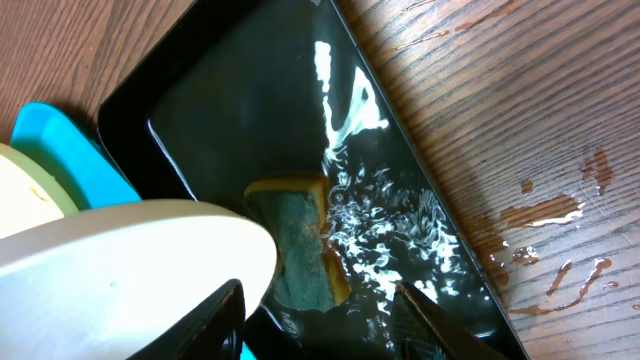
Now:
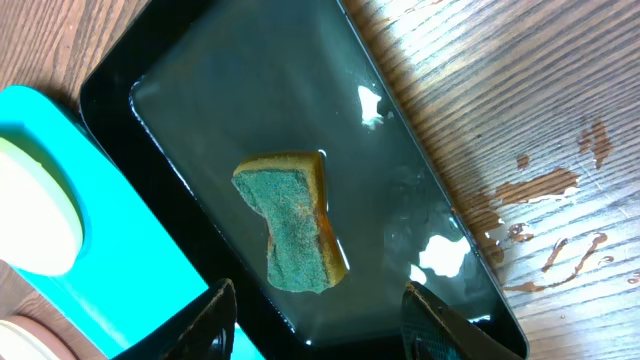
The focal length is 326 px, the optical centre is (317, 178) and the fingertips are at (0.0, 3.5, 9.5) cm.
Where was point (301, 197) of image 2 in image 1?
[309, 217]
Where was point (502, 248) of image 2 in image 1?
[507, 271]
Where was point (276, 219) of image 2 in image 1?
[284, 238]
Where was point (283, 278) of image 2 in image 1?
[290, 296]
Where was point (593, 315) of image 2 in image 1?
[599, 340]
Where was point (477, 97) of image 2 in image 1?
[482, 124]
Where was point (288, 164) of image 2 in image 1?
[298, 186]
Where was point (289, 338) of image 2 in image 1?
[294, 355]
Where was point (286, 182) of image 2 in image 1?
[295, 203]
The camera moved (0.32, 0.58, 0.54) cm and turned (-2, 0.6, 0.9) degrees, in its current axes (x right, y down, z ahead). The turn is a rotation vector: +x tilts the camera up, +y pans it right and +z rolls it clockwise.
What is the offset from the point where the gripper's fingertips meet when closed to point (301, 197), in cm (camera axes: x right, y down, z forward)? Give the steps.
Same point in image 1: (309, 217)
Lens distortion: small
Corrected for the turn = (309, 217) rotated by (2, -0.6, -0.9) degrees = (306, 206)
Parallax in y = 206 - 197 = 9 px, too small to triangulate
Depth by eye ≈ 19.8 cm
Right of the camera = (x - centre x) × depth / focal length = (301 - 317) × 19.8 / 326 = -1.0 cm
Down from the camera = (y - centre y) × depth / focal length = (197 - 178) × 19.8 / 326 = 1.2 cm
From the fingertips = (right, down, depth) - fingertips = (-1.0, 1.2, 19.8) - (0.0, 3.5, 9.5) = (-1.0, -2.3, 10.3) cm
Between the fingers? no
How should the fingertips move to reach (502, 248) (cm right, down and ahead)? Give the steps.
Same point in image 1: (507, 271)
Lens distortion: small
Corrected for the turn = (507, 271) rotated by (2, -0.6, -0.9) degrees = (502, 255)
Parallax in y = 255 - 248 = 7 px, too small to triangulate
Depth by eye ≈ 19.5 cm
Right of the camera = (x - centre x) × depth / focal length = (502 - 317) × 19.5 / 326 = 11.1 cm
Down from the camera = (y - centre y) × depth / focal length = (248 - 178) × 19.5 / 326 = 4.2 cm
From the fingertips = (right, down, depth) - fingertips = (11.1, 4.2, 19.5) - (0.0, 3.5, 9.5) = (11.1, 0.7, 10.0) cm
Between the fingers? no
